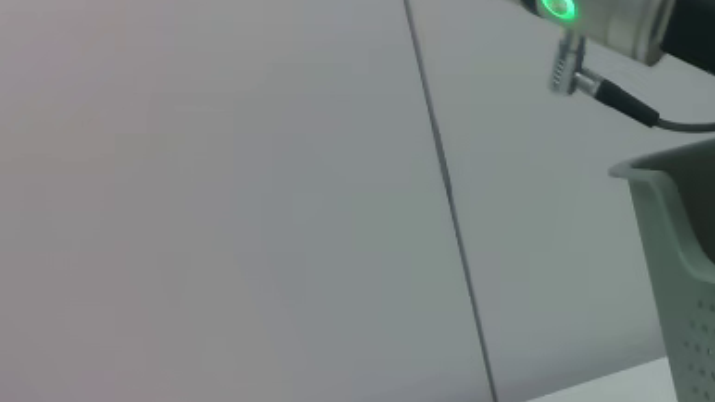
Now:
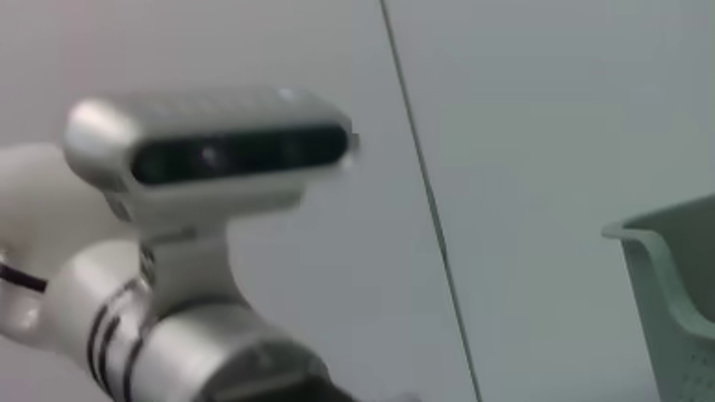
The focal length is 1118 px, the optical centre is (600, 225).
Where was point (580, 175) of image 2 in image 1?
[590, 115]
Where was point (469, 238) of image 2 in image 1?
[476, 177]
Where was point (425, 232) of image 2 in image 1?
[430, 170]
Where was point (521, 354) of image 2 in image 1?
[526, 297]
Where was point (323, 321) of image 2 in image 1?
[325, 258]
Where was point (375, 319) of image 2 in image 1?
[378, 257]
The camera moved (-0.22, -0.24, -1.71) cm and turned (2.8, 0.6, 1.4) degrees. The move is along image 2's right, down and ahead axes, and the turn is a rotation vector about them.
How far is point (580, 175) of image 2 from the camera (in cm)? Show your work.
Same point in image 1: (590, 115)
Lens distortion: small
Corrected for the turn = (590, 115) rotated by (-2.8, -0.6, -1.4) degrees = (576, 170)
Shift in y = 170 − 175 = -5 px, too small to triangulate
Depth ≈ 91.4 cm
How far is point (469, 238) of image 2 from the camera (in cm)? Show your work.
Same point in image 1: (476, 177)
Lens distortion: small
Corrected for the turn = (476, 177) rotated by (-2.8, -0.6, -1.4) degrees = (464, 235)
Shift in x = 464 − 469 = -5 px, too small to triangulate
Depth ≈ 88.2 cm
